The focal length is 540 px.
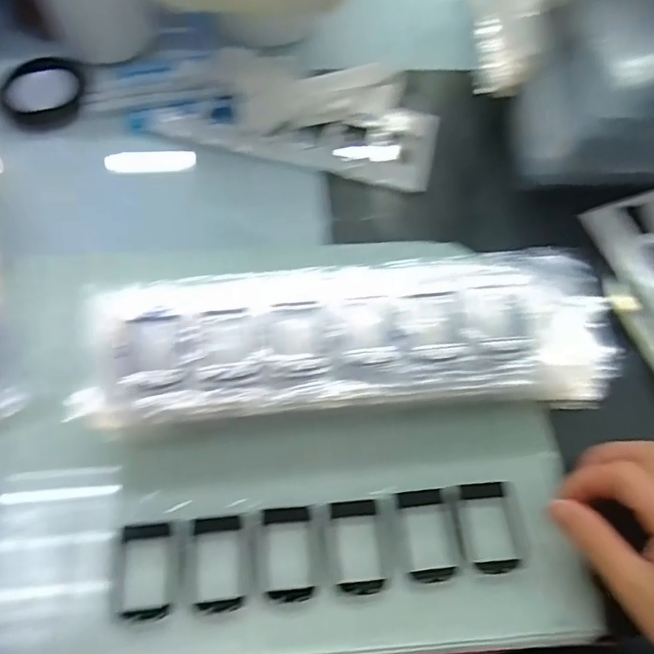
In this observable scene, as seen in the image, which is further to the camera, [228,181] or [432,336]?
[228,181]

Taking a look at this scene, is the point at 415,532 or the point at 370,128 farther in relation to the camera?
the point at 370,128

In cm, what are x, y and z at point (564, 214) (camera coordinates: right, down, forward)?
(21.5, -10.2, 49.4)

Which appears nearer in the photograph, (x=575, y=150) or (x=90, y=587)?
(x=90, y=587)

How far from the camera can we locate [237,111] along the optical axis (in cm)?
46.0

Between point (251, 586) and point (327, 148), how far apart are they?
1.120 feet

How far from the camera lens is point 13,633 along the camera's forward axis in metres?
0.299

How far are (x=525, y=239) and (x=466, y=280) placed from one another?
0.214 m

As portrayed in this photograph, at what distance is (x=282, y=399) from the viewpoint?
30.6 cm

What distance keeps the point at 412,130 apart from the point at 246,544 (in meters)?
0.352

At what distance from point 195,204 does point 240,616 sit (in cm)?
42.8

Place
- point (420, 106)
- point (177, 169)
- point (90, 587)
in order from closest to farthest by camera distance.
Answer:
point (90, 587) → point (177, 169) → point (420, 106)

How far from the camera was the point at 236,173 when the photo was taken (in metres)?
0.598

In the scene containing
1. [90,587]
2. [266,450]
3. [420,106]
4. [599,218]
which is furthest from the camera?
[420,106]

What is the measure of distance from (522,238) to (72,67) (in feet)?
1.459

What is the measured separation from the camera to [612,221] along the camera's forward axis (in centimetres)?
42.7

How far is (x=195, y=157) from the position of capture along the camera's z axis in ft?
1.915

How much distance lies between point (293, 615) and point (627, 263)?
0.342 metres

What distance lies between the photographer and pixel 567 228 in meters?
0.497

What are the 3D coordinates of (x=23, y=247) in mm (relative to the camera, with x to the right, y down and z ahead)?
(-289, -76, 506)

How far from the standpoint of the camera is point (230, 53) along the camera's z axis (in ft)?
1.612

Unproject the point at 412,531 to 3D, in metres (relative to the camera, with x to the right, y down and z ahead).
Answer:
(0.051, 0.123, 0.332)

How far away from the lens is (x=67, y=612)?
0.304 m
